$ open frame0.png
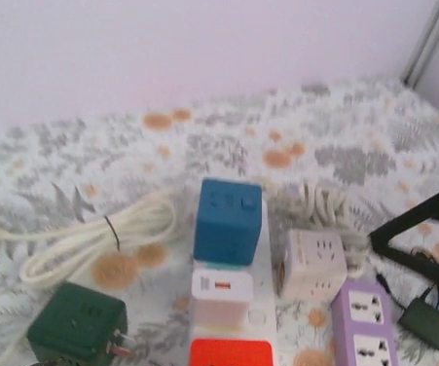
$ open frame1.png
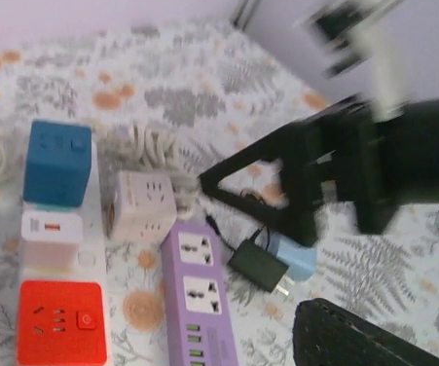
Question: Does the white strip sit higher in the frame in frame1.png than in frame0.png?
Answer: Yes.

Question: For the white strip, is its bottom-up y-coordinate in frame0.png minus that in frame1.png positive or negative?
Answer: Negative.

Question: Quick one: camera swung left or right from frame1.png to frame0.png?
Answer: Left.

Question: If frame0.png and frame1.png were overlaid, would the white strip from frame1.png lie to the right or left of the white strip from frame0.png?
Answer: Left.

